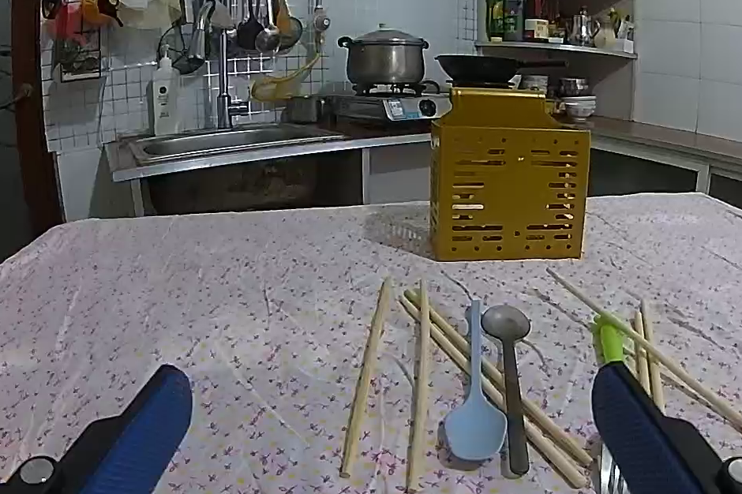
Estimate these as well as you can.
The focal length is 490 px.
Operator: How much distance lies between the metal spoon near (505, 323) and the pot near (387, 56), point to point?
Robot: 120.4 cm
Operator: please estimate depth for the metal spoon near (505, 323)
Robot: 33.1 cm
Operator: Across, is the pot near (387, 56) bigger than 10 cm? Answer yes or no.
Robot: Yes
Operator: How far away from the viewer does the pot near (387, 56) sit?
Robot: 138.0 cm
